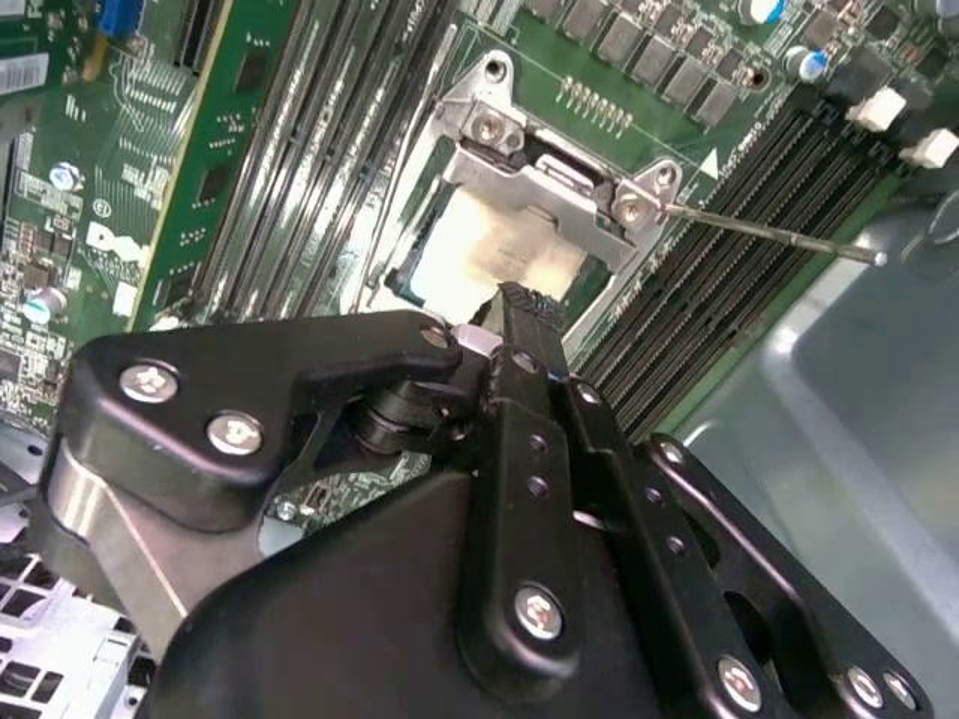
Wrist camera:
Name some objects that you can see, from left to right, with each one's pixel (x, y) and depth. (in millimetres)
1. cylindrical capacitor: [42, 306]; 181 mm
2. black memory slot: [200, 33]; 141 mm
3. green motherboard: [213, 161]; 145 mm
4. cylindrical capacitor: [805, 65]; 147 mm
5. black memory slot: [806, 173]; 166 mm
6. white plastic connector: [877, 113]; 143 mm
7. white plastic connector: [935, 150]; 148 mm

